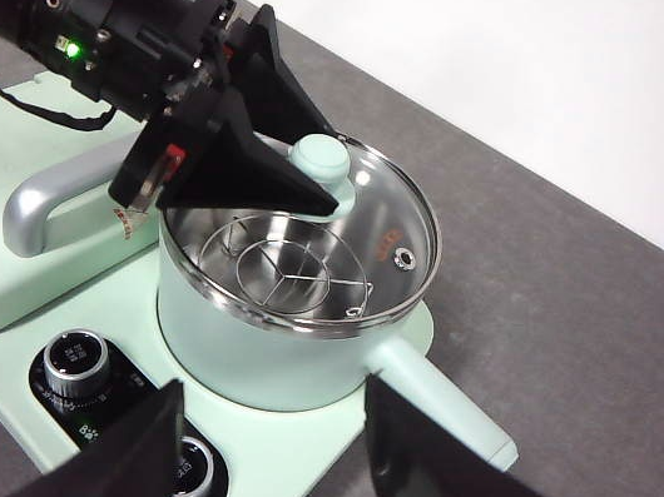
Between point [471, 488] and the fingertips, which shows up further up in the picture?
the fingertips

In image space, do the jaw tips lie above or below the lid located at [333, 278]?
below

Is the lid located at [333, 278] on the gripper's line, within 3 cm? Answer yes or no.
no

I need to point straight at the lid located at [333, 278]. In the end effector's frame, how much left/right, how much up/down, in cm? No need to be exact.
right: 4 cm, then down: 7 cm

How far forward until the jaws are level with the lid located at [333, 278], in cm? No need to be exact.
about 23 cm

